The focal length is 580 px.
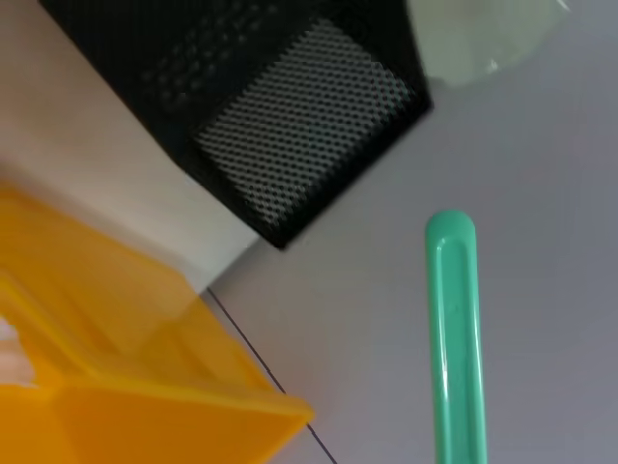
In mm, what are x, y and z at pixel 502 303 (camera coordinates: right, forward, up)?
(107, 335, -40)

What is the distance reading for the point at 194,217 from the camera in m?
0.34

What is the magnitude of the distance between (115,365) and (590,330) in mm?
252

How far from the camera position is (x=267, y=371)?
378 millimetres

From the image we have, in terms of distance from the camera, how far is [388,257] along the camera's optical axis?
1.205ft

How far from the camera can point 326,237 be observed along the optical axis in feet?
1.27

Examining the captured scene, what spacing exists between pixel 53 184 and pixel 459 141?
0.24m

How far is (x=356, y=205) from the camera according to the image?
38.5 centimetres

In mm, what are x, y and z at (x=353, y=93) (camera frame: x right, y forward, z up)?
(12, 189, 45)

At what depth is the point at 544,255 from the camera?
334 millimetres

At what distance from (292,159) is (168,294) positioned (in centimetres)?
13.3

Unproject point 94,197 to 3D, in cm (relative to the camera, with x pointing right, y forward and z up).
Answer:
(-10.4, 27.7, 1.7)

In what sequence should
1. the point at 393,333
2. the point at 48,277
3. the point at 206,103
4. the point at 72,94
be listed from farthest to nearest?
the point at 393,333 > the point at 72,94 > the point at 48,277 > the point at 206,103

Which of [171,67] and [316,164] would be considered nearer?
[171,67]

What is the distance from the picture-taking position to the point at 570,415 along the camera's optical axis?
30.7 centimetres

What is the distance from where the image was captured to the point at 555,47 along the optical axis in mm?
367

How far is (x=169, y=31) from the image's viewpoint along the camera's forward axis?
0.479 feet

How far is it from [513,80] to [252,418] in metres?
0.26

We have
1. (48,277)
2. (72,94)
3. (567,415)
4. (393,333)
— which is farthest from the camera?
(393,333)

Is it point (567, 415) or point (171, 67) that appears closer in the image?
point (171, 67)

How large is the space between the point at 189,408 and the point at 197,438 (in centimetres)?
1.6

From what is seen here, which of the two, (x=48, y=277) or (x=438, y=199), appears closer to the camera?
(x=48, y=277)

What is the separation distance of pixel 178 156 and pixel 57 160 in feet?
0.45
